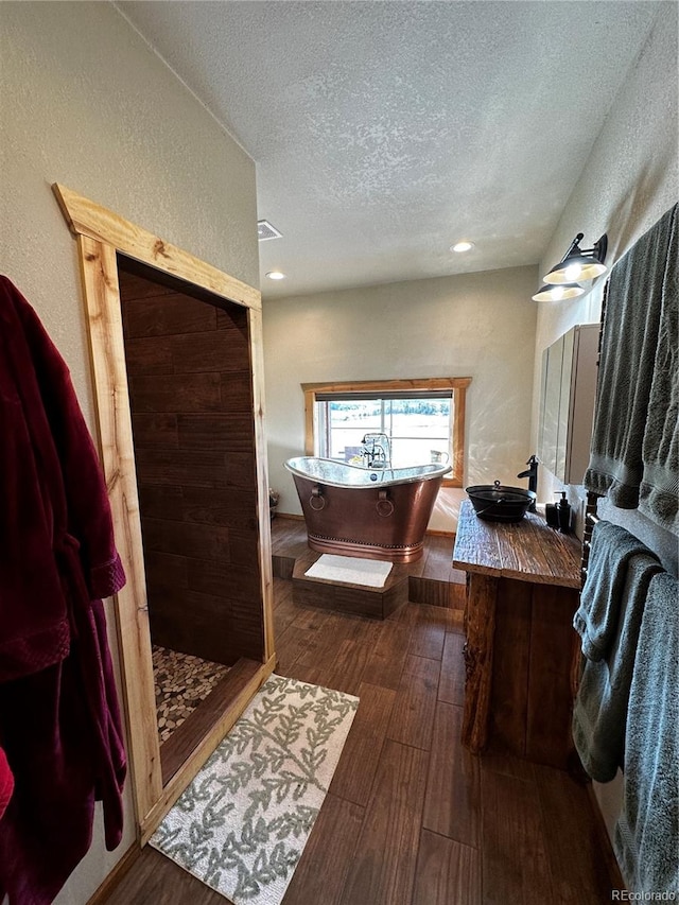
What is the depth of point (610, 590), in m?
0.926
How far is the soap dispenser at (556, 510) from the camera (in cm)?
179.4
